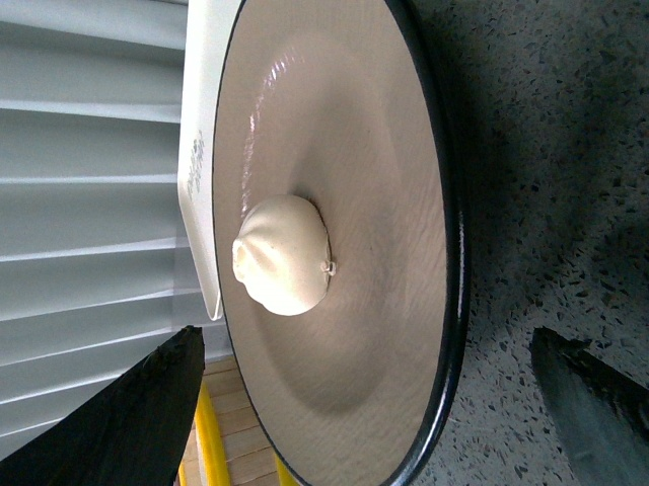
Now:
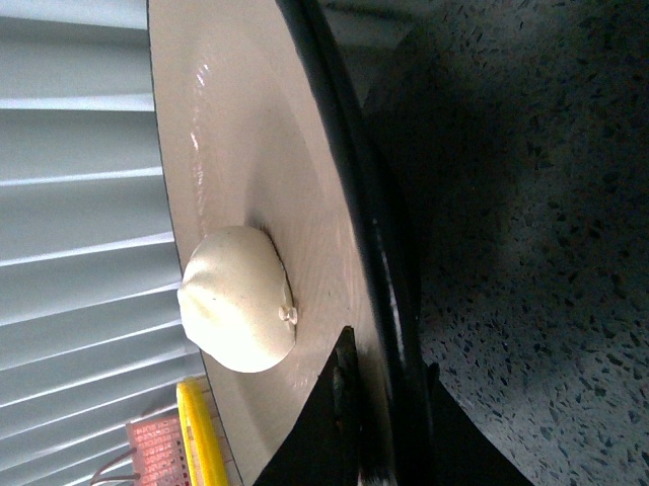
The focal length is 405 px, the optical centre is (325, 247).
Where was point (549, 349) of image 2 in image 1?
[503, 278]
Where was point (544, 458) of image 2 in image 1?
[501, 367]
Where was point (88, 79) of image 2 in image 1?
[105, 88]
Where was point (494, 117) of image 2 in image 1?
[465, 107]
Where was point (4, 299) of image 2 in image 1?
[3, 297]
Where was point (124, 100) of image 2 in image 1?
[136, 109]
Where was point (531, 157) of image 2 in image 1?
[491, 134]
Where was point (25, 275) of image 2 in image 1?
[25, 274]
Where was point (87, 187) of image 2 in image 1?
[93, 191]
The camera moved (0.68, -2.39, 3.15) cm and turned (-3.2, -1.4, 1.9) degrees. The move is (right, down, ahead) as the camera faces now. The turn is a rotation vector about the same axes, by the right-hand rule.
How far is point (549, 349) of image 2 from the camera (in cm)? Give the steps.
Match in image 1: (503, 278)
Lens distortion: small
Corrected for the turn = (503, 278) rotated by (3.2, 1.4, -1.9) degrees = (515, 249)
Shift in y = 249 - 349 = -100 px
Pixels from centre = 249 - 247 = 2 px
Depth = (focal length · move down - pixels from centre · move ahead) / shift = (405 · (-2.39) - 2 · 3.15) / (-100) = (-967.95 - 6.3) / (-100) = -974.25 / (-100) = 9.7 cm
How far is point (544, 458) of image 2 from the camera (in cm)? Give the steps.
Match in image 1: (501, 367)
Lens distortion: small
Corrected for the turn = (501, 367) rotated by (3.2, 1.4, -1.9) degrees = (514, 338)
Shift in y = 338 - 458 = -120 px
Pixels from centre = 338 - 247 = 91 px
Depth = (focal length · move down - pixels from centre · move ahead) / shift = (405 · (-2.39) - 91 · 3.15) / (-120) = (-967.95 - 286.65) / (-120) = -1254.6 / (-120) = 10.5 cm
